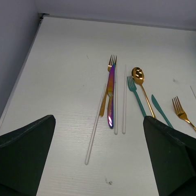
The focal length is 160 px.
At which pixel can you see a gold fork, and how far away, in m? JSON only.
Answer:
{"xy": [103, 107], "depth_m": 0.438}

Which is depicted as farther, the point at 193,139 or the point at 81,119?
the point at 81,119

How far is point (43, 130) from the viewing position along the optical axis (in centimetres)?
12.4

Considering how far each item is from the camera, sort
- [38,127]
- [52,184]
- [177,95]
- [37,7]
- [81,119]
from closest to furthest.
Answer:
[38,127]
[52,184]
[81,119]
[177,95]
[37,7]

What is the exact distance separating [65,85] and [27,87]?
0.357 feet

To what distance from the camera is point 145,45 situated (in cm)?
56.2

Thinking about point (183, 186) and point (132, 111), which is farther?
point (132, 111)

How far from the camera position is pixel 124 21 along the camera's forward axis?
63.1 cm

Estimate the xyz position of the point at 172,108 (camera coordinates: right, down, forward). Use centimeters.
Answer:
(21.3, 2.8, 44.3)

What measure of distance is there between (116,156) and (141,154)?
60mm

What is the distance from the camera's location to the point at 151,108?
0.439 m

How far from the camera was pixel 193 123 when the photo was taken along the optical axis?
421mm

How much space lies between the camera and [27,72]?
1.621 ft

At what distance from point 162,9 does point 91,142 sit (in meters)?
0.544

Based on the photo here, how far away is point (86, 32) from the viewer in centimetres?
59.0

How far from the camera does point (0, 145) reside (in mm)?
79

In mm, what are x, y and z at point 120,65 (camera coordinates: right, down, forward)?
(72, -106, 515)

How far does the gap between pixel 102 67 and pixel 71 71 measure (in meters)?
0.098
